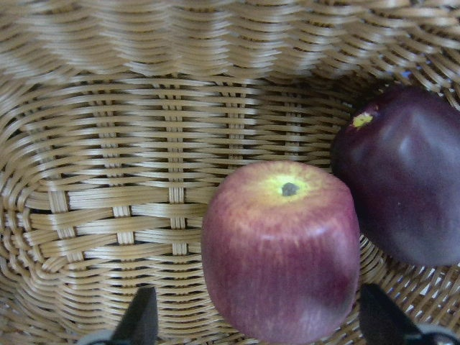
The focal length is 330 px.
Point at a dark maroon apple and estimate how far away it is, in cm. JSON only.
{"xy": [395, 154], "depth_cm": 15.2}
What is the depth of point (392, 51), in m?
0.16
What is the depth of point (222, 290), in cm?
14.1
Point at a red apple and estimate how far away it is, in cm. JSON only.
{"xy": [280, 237], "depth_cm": 13.1}
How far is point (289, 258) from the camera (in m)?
0.13
